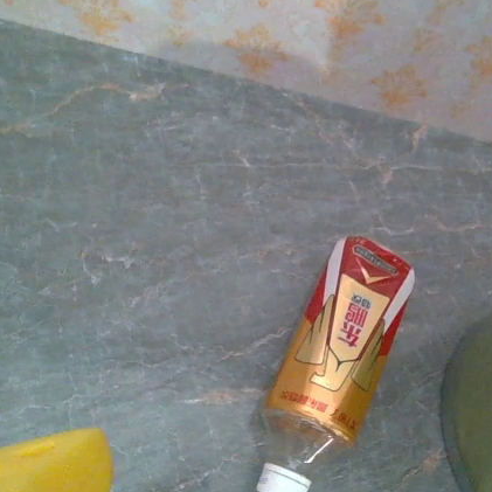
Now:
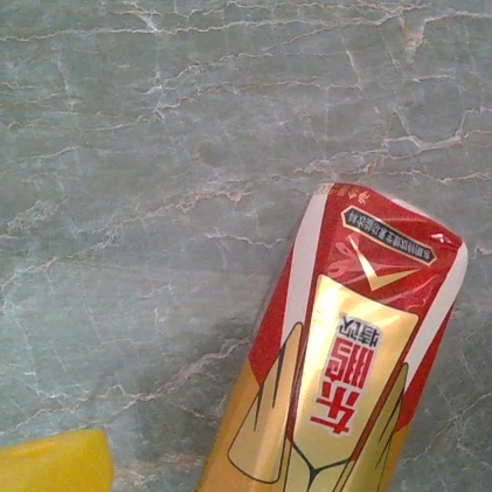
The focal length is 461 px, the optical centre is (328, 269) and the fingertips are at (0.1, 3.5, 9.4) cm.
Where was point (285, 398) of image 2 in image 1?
[325, 327]
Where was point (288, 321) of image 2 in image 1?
[326, 294]
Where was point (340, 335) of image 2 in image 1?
[352, 302]
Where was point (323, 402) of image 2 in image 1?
[343, 331]
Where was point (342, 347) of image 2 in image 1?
[353, 307]
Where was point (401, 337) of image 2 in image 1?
[381, 306]
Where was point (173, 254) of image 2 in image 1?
[253, 279]
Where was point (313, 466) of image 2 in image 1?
[339, 360]
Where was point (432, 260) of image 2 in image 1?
[396, 273]
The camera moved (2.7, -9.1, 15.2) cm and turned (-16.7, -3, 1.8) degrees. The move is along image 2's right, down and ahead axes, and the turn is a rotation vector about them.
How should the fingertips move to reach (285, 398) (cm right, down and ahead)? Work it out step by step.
In image 1: (325, 327)
Lens distortion: small
Without the rotation = (325, 327) rotated by (16.7, 3, -1.8) degrees = (349, 191)
Parallax in y = 191 − 398 = -207 px
Pixels from centre = 191 − 269 = -78 px
Depth = (focal length × move down − pixels from centre × move ahead) / parallax = (461 × (-9.1) − (-78) × 15.2) / (-207) = (-4195.1 − (-1185.6)) / (-207) = -3009.5 / (-207) = 14.5 cm
Right of the camera = (x − centre x) × depth / focal length = (285 − 328) × 14.5 / 461 = -1.4 cm
Down from the camera = (y − centre y) × depth / focal length = (398 − 269) × 14.5 / 461 = 4.1 cm
From the fingertips = (right, down, depth) − fingertips = (-1.4, 4.1, 14.5) − (0.1, 3.5, 9.4) = (-1.5, 0.6, 5.1) cm
Is that point where the fingertips would close? no
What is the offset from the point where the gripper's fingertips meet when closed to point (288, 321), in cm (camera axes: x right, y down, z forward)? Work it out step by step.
In image 1: (326, 294)
Lens distortion: small
Without the rotation = (326, 294) rotated by (16.7, 3, -1.8) degrees = (349, 157)
Parallax in y = 157 − 321 = -164 px
Pixels from centre = 157 − 269 = -112 px
Depth = (focal length × move down − pixels from centre × move ahead) / parallax = (461 × (-9.1) − (-112) × 15.2) / (-164) = (-4195.1 − (-1702.4)) / (-164) = -2492.7 / (-164) = 15.2 cm
Right of the camera = (x − centre x) × depth / focal length = (288 − 328) × 15.2 / 461 = -1.3 cm
Down from the camera = (y − centre y) × depth / focal length = (321 − 269) × 15.2 / 461 = 1.7 cm
From the fingertips = (right, down, depth) − fingertips = (-1.3, 1.7, 15.2) − (0.1, 3.5, 9.4) = (-1.4, -1.8, 5.8) cm
Is that point where the fingertips would close? no
